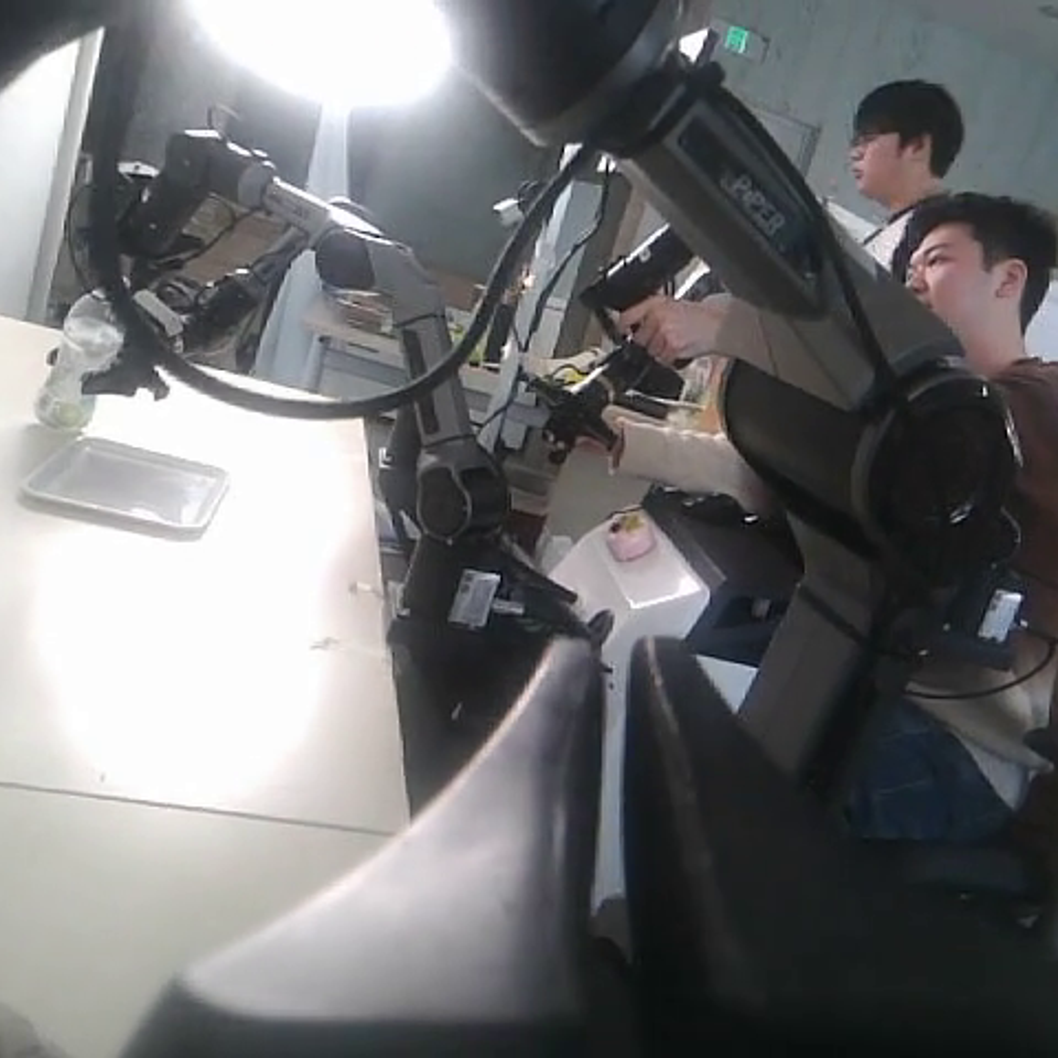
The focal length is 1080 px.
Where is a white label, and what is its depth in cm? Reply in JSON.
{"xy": [477, 589], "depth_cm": 91.9}
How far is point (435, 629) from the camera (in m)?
0.929
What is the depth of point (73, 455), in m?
1.065
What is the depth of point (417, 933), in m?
0.061
